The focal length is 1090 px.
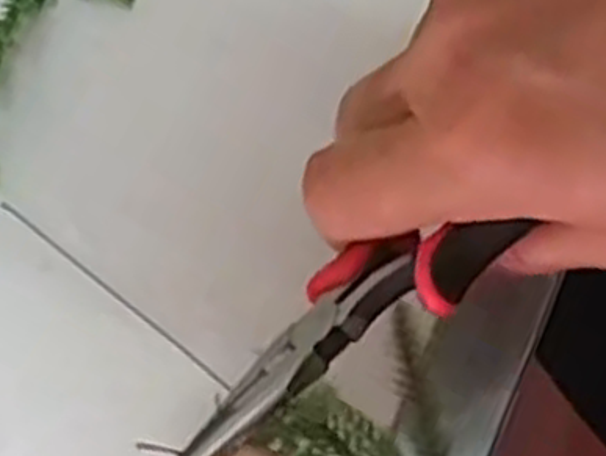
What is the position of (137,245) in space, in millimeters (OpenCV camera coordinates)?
(-53, 5, 356)

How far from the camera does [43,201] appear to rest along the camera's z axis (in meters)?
0.363

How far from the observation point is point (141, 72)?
37.1 centimetres

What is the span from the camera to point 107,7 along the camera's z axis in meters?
0.378

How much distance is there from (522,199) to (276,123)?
0.536ft

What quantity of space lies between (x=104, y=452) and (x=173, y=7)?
0.485 ft

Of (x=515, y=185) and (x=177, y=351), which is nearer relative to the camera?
(x=515, y=185)

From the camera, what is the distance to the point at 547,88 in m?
0.199

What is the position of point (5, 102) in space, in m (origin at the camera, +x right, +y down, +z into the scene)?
(-0.100, -0.043, 0.375)

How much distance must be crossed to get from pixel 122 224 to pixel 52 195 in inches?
1.03

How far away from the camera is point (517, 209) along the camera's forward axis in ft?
0.688

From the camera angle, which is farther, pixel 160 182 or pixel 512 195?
pixel 160 182

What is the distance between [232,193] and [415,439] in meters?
0.115

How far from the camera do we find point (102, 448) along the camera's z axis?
1.127 feet

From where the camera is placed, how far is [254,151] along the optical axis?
358mm

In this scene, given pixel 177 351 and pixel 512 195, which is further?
pixel 177 351

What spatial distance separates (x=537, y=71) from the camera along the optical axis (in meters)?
0.200

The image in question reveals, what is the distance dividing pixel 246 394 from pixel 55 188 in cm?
15.1

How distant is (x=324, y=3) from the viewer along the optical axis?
1.214 feet

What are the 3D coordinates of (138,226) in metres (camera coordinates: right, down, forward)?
(-0.052, -0.001, 0.357)

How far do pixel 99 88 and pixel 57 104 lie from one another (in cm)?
1.5
